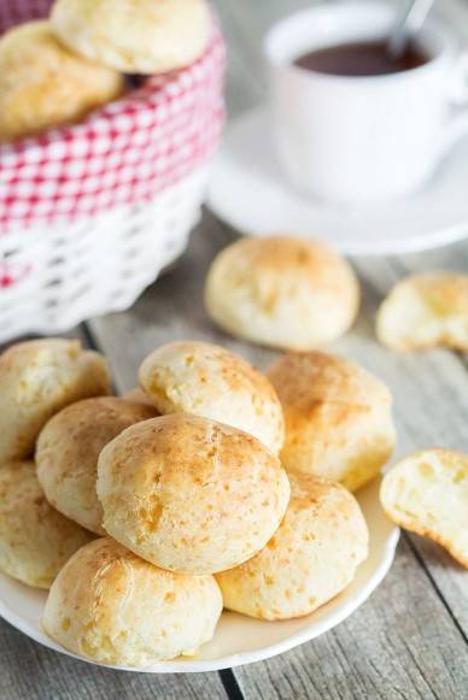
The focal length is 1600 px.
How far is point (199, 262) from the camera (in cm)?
69.3
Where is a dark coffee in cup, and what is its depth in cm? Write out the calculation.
Pixel: (362, 59)
Edge pixels: (294, 62), (428, 57)
Size in pixels = √((428 - 294)² + (62 - 57)²) = 134 px
Real size ≈ 5.9 cm
Distance = focal length · real size / size in pixels = 1600 · 5.9 / 134 = 70.4 cm
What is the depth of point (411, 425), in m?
0.595
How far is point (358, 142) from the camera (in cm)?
69.0
